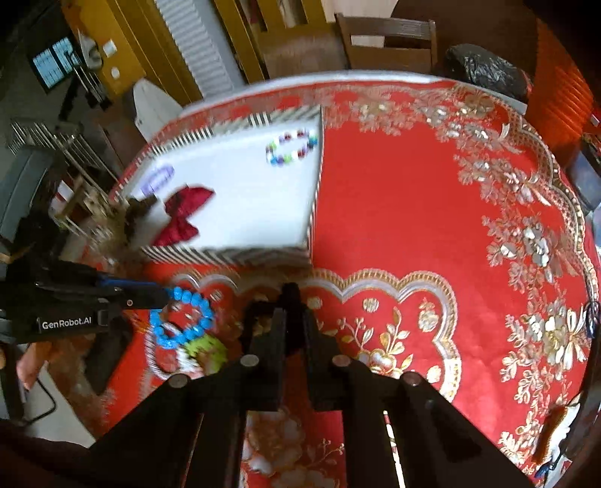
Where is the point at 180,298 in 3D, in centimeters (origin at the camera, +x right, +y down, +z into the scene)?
(-10.7, 4.0, 20.4)

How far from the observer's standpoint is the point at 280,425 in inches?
5.34

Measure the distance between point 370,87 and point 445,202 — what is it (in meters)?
0.330

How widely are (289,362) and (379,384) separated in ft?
0.337

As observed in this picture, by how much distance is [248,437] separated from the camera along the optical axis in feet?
0.442

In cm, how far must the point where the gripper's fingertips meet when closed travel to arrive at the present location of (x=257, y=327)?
5.7

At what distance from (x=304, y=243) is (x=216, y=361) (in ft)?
0.385

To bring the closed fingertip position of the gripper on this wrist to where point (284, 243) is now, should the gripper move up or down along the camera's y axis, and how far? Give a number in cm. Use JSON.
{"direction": "up", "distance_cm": 4.8}

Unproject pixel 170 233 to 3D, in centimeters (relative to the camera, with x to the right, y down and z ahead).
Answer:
(-13.3, -2.6, 23.1)

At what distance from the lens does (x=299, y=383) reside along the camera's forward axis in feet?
0.491

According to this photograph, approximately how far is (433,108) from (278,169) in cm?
30.6

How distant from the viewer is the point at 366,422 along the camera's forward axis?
1.93 inches

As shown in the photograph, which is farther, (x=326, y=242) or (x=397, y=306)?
(x=326, y=242)

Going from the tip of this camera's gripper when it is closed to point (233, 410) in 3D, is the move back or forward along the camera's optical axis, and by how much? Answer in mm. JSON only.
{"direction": "back", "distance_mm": 74}

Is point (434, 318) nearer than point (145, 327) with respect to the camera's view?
Yes

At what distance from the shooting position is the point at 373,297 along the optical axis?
0.554ft

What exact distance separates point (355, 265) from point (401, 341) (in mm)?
73

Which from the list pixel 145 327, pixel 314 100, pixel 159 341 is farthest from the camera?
pixel 314 100

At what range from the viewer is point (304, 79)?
1.424 ft

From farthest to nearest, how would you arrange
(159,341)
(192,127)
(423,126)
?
(192,127), (423,126), (159,341)

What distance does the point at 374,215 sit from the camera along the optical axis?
0.670ft

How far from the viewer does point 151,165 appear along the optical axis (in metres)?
0.359

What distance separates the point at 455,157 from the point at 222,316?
12.80 inches

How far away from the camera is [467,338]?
0.428 feet

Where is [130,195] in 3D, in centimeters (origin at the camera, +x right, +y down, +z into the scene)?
(-27.8, -10.7, 32.1)

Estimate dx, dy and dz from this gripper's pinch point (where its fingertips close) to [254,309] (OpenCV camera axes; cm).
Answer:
(-3.0, 0.7, 5.5)

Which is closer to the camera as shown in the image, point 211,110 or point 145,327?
point 145,327
